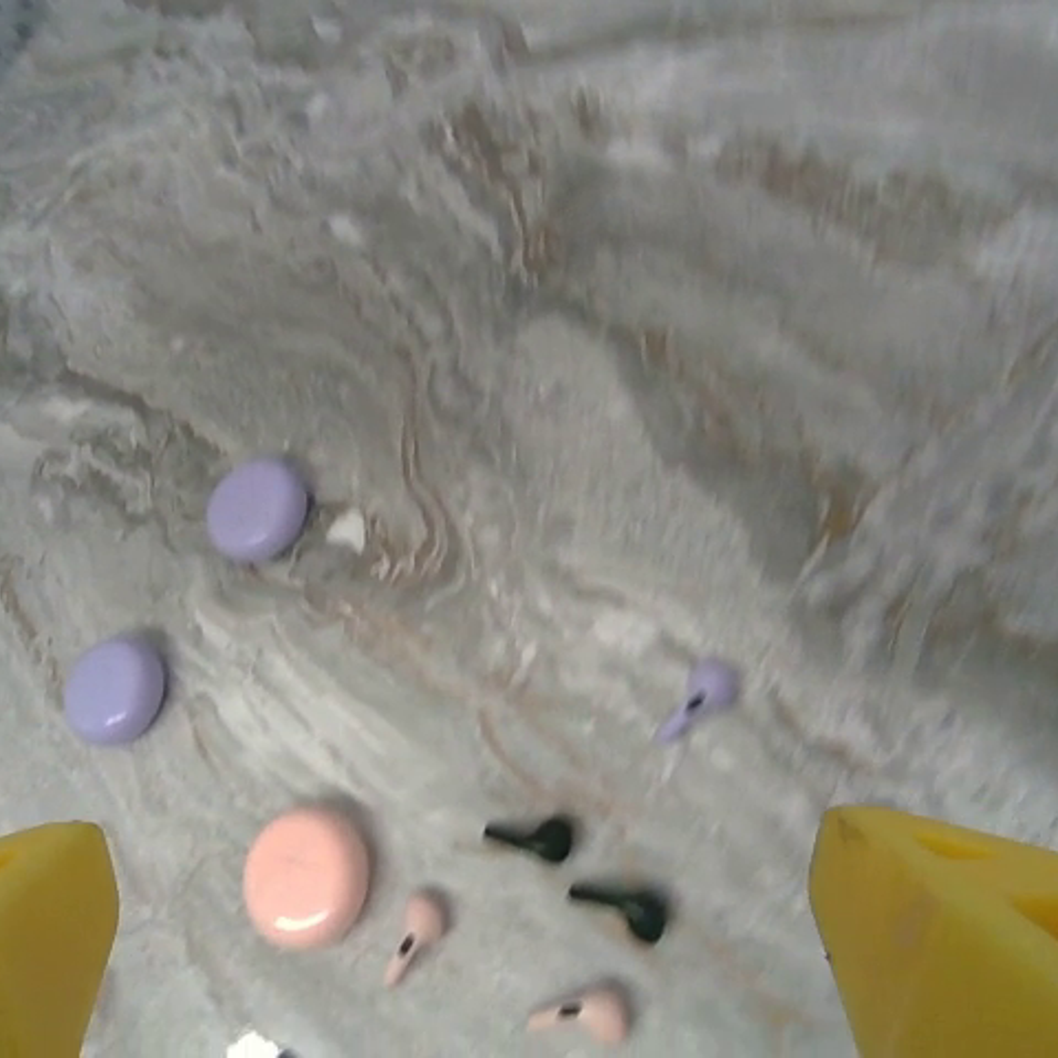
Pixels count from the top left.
### Looking at this image, is the pink case located at 305,873 placed to the right or the left of the lilac earbud?
A) left B) right
A

### Is the pink case located at 305,873 narrow enough to go between the gripper's fingers at their full opening of 30 mm?
A) Yes B) No
B

### Using the lilac earbud as the origin, is the pink case located at 305,873 up or down along the image's vertical axis?
A) up B) down
B

